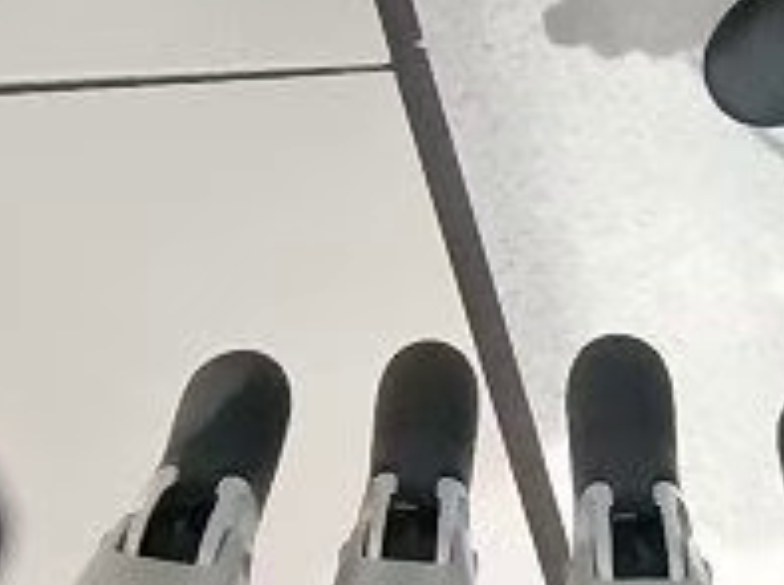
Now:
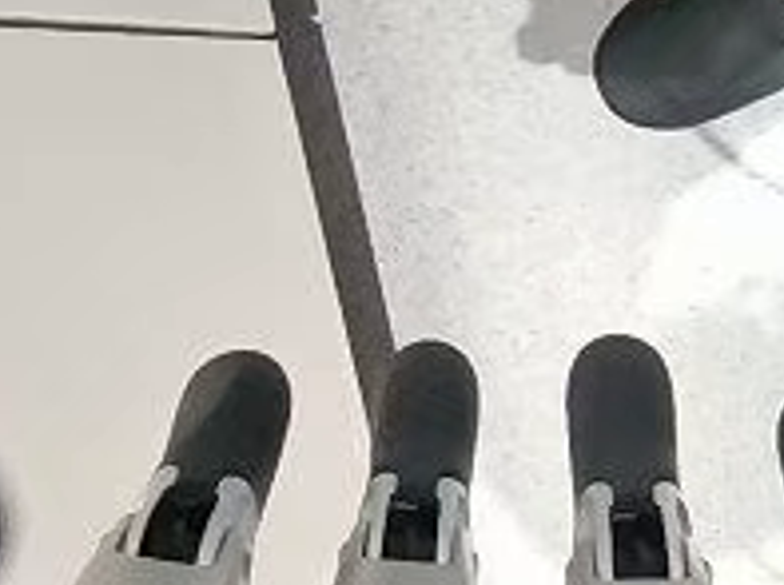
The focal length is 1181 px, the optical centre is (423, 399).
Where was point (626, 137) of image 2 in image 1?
[736, 136]
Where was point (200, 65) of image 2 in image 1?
[312, 105]
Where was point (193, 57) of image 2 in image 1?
[304, 98]
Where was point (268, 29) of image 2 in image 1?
[382, 60]
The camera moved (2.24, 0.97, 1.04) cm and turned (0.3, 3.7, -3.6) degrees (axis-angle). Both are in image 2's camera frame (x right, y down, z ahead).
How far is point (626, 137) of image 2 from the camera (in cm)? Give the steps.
In image 1: (736, 136)
Lens distortion: small
Without the rotation = (736, 136) rotated by (-0.3, -3.7, 3.6) degrees = (671, 164)
Disparity in x = 671 − 626 = 45 px
Pixels from centre = 671 − 423 = 248 px
Depth = (focal length × move right − pixels from centre × move ahead) / disparity = (1181 × 2.24 − 248 × 1.04) / 45 = (2645.44 − 257.92) / 45 = 2387.52 / 45 = 53.1 cm
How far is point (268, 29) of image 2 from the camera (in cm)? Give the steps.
In image 1: (382, 60)
Lens distortion: small
Without the rotation = (382, 60) rotated by (-0.3, -3.7, 3.6) degrees = (327, 61)
Disparity in x = 327 − 268 = 59 px
Pixels from centre = 327 − 423 = -96 px
Depth = (focal length × move right − pixels from centre × move ahead) / disparity = (1181 × 2.24 − (-96) × 1.04) / 59 = (2645.44 − (-99.84)) / 59 = 2745.28 / 59 = 46.5 cm
